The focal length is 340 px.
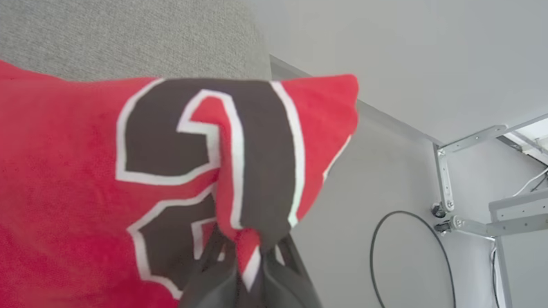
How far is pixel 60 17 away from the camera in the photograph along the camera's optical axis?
0.743ft

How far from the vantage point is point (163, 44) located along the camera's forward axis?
28.2 centimetres

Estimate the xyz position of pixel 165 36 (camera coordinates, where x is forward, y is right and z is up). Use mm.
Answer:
(287, -93, 101)

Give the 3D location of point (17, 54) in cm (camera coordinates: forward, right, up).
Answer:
(19.8, -15.9, 6.2)

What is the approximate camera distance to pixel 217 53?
1.063 ft

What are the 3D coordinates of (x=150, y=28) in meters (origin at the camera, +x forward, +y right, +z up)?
(0.279, -0.104, 0.105)

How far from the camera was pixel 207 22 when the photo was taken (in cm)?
33.5

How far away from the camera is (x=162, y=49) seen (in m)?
0.278

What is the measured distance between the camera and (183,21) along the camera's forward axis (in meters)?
0.311

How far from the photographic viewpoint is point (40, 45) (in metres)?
0.210

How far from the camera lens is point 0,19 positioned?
7.83 inches

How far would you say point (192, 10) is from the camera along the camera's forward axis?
0.327 metres
